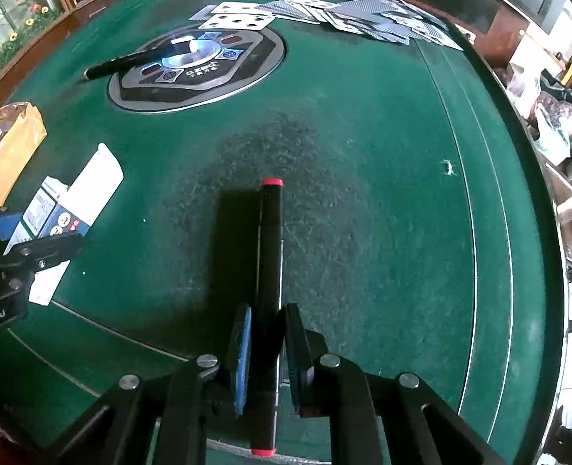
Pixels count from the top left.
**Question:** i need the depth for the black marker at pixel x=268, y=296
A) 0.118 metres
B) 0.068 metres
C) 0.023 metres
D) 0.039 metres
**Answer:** A

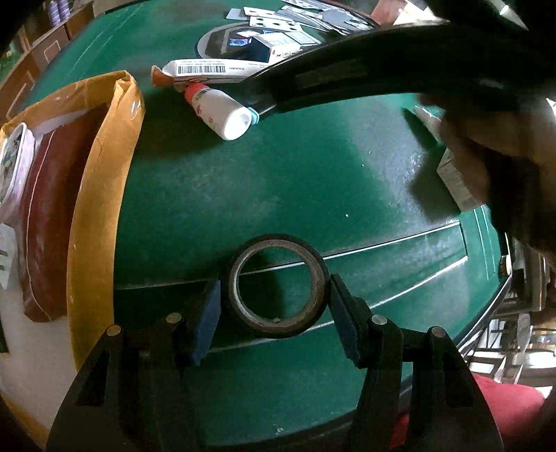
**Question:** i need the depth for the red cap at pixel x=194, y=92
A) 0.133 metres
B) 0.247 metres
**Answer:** A

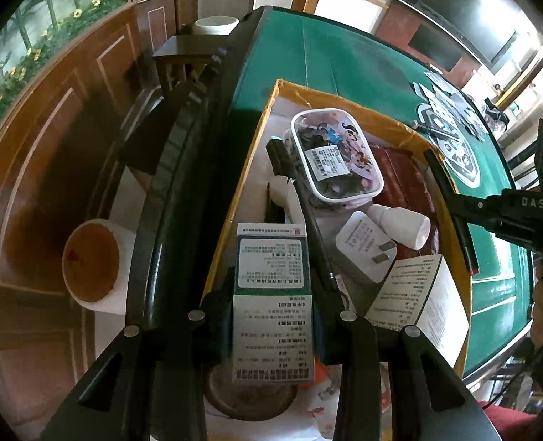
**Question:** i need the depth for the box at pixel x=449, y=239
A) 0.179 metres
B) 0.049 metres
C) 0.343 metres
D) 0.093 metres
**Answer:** A

